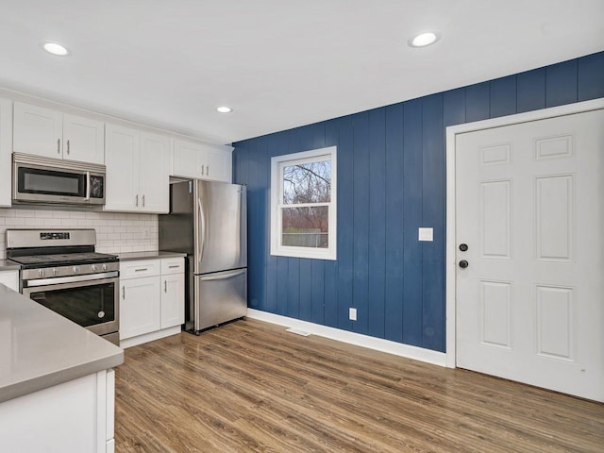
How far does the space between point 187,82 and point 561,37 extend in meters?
2.63

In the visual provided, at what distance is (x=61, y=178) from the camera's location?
310 centimetres

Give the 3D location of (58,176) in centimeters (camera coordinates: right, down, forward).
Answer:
(-222, -45, 308)

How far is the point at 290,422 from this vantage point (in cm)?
208

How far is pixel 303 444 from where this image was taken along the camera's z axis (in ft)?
6.16

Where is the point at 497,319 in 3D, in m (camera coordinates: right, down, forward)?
(1.57, 0.74, 2.70)

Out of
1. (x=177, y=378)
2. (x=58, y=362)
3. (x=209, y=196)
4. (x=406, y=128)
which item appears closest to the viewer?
(x=58, y=362)

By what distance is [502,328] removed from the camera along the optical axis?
2.68 metres

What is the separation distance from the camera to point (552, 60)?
239cm

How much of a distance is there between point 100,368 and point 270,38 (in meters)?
2.02

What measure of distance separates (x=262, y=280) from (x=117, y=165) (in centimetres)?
210

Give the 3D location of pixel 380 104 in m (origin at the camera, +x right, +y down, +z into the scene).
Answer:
(0.75, -1.17, 3.22)

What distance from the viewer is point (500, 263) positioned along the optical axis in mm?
2695

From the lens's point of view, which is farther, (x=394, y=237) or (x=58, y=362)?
(x=394, y=237)

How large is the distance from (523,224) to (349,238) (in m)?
1.53

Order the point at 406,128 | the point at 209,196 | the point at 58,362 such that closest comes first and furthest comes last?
the point at 58,362
the point at 406,128
the point at 209,196

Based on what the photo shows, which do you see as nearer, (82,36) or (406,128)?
(82,36)

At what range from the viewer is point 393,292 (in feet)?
10.5

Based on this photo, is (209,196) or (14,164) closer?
(14,164)

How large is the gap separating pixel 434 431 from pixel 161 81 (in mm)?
3137

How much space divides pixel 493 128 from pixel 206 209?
9.49 feet

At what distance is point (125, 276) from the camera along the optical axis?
3.30 meters

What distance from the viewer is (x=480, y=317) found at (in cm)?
278
